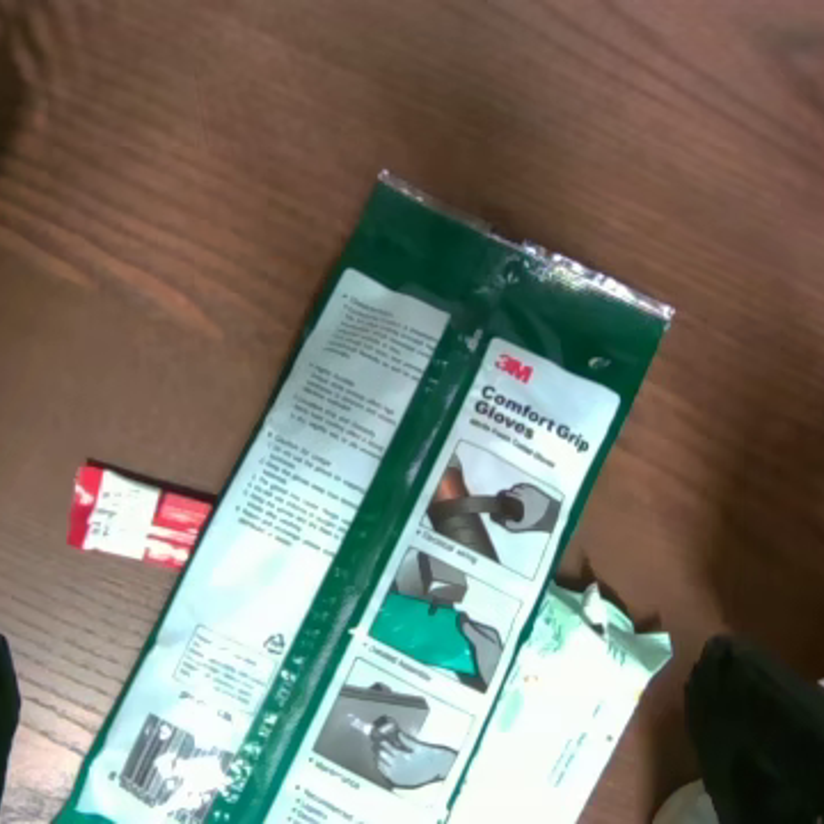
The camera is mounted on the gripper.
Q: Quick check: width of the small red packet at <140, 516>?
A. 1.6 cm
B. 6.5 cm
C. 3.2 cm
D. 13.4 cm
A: C
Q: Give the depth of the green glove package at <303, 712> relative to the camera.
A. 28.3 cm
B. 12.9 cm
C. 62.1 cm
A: A
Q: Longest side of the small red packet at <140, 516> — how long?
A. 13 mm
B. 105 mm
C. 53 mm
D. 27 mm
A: C
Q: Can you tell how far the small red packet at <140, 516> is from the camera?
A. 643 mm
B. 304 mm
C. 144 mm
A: B
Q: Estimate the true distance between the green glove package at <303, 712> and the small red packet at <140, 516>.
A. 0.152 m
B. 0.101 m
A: B
